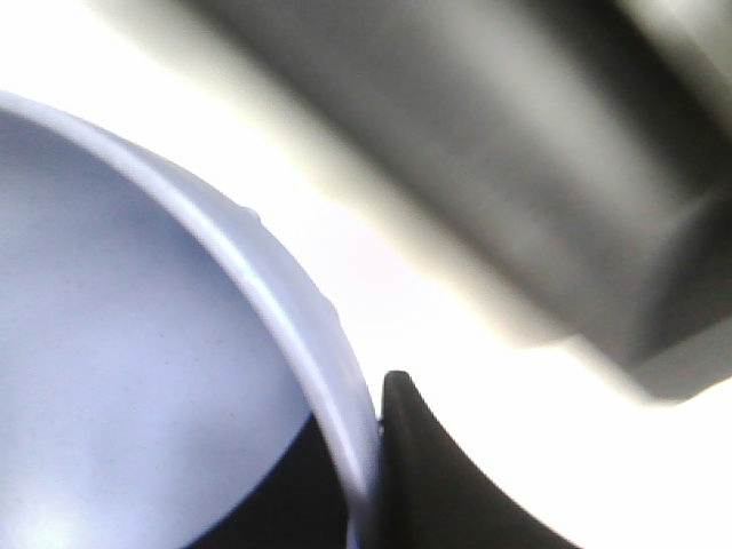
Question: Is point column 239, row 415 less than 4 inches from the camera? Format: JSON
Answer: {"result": false}

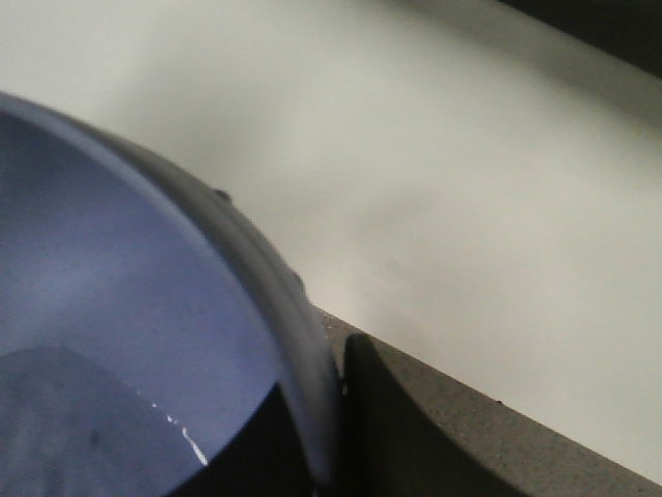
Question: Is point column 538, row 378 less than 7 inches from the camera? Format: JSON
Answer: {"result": false}

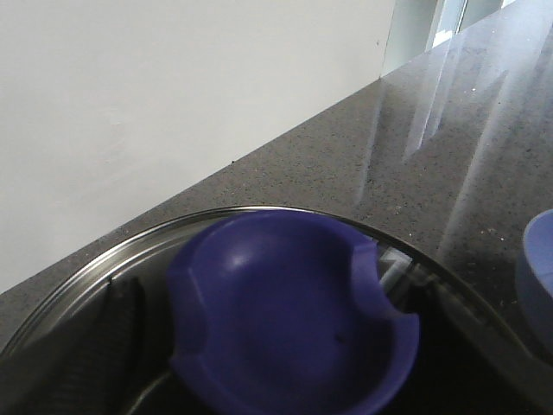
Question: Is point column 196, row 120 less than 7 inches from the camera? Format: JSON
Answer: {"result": false}

